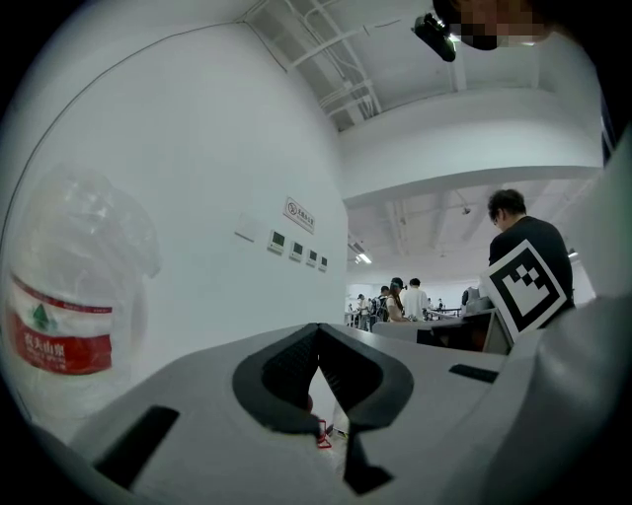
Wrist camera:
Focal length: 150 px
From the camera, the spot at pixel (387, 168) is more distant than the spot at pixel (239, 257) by 27.3 inches.
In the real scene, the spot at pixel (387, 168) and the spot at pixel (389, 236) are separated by 139.0 inches, point to point.
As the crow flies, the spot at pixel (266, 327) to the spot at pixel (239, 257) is 11.9 inches.
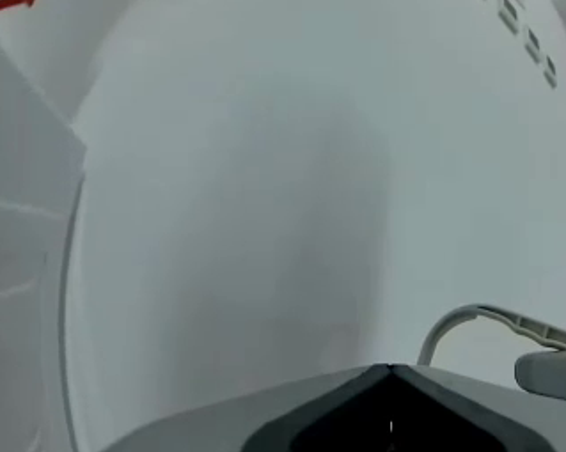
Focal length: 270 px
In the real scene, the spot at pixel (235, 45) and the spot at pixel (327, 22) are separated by 4.3 inches, point to point.
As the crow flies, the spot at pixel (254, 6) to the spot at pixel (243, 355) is 12.5 inches.
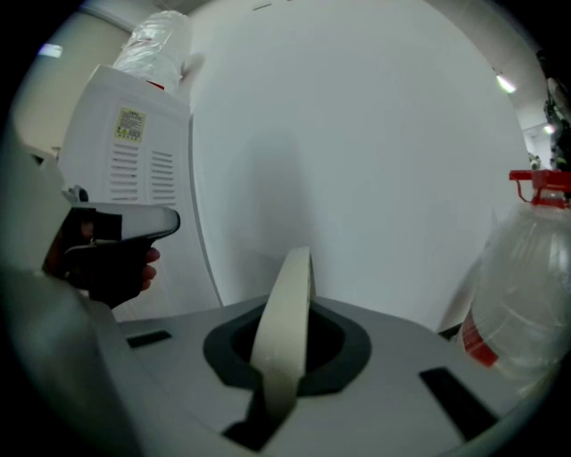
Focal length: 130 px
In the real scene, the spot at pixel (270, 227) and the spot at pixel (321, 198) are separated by 4.2 inches, point to point.
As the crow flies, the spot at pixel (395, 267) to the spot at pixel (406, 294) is 3.1 inches.
